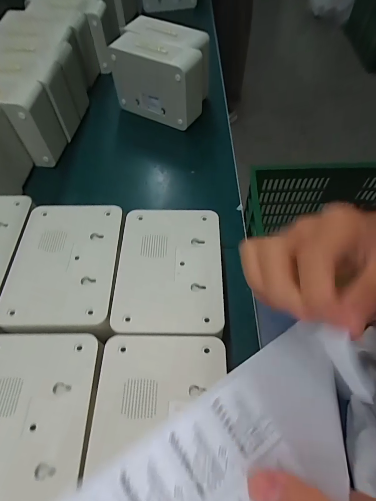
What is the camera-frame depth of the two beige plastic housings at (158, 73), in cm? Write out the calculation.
Edge pixels: (159, 19), (159, 123)
Actual size parallel to the image plane ≈ 17.3 cm
Size in pixels = 123 − 19 = 104 px
Focal length ≈ 300 px
Distance from the camera = focal length × actual size ÷ size in pixels = 300 × 17.3 ÷ 104 = 49.9 cm
